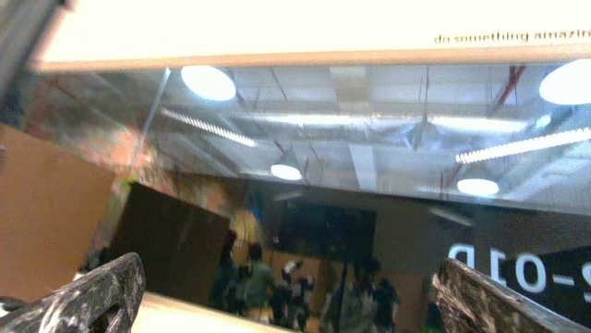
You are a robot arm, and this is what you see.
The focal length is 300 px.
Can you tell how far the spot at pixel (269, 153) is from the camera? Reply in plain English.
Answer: Somewhere near 108.3 centimeters.
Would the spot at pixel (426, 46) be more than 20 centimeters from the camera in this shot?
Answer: Yes.
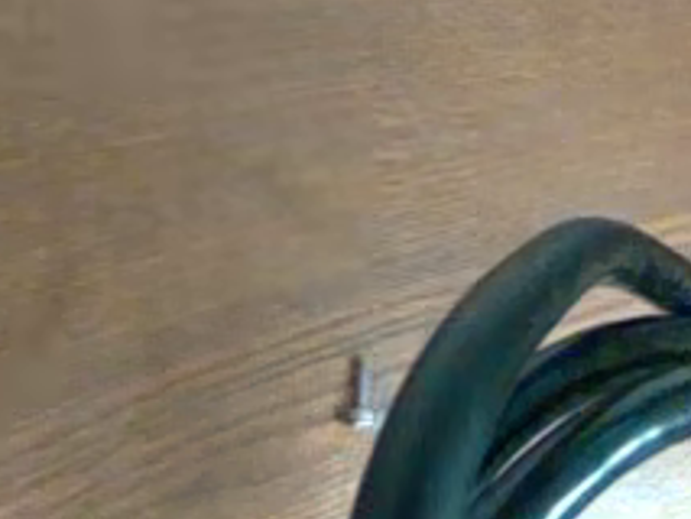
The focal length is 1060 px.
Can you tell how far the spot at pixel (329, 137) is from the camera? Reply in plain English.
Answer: Somewhere near 34.8 centimeters.
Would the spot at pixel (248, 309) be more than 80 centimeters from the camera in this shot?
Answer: No.
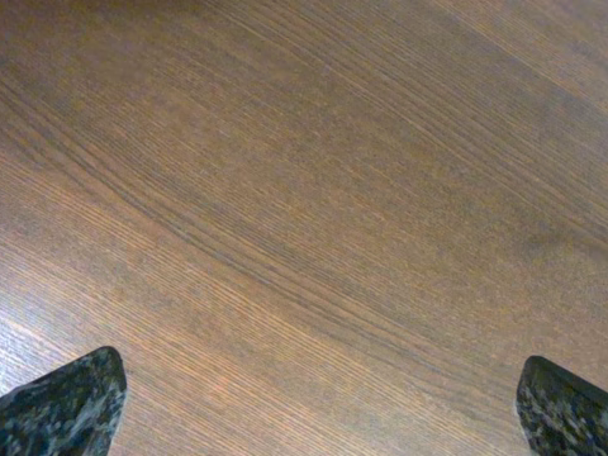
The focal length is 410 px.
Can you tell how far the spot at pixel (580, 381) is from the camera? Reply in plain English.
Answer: Somewhere near 7.5 centimeters.
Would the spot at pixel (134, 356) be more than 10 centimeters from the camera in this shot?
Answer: Yes.
